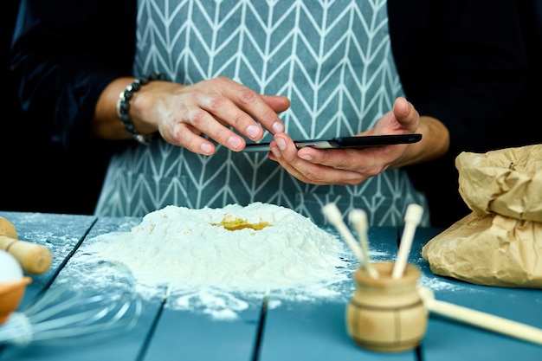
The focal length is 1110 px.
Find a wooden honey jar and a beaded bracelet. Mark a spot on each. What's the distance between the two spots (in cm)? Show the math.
Wooden honey jar: at (386, 310), depth ≈ 85.6 cm
Beaded bracelet: at (126, 105), depth ≈ 137.0 cm
Offset across the image ≈ 33.1 cm
Depth offset = 137.0 - 85.6 = 51.4 cm
Distance = sqrt(offset across the image^2 + depth offset^2) = sqrt(33.1^2 + 51.4^2) = 61.1 cm
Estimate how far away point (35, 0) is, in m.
1.453
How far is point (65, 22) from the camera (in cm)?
146.4
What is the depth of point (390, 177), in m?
1.437
